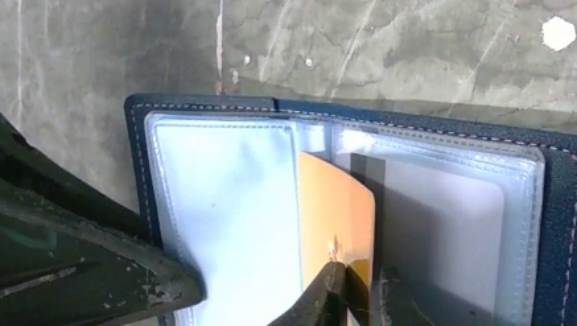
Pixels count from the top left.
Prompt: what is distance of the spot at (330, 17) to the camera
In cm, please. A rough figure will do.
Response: About 16 centimetres.

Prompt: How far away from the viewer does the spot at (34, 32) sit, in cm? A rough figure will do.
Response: The depth is 32 centimetres.

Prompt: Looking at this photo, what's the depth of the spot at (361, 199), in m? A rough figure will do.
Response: 0.15 metres or so.

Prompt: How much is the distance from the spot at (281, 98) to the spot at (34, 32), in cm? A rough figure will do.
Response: Best guess: 19 centimetres.

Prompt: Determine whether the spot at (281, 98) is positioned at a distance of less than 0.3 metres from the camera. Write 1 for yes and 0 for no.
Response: 1

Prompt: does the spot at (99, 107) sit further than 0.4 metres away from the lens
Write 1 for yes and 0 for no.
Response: 0

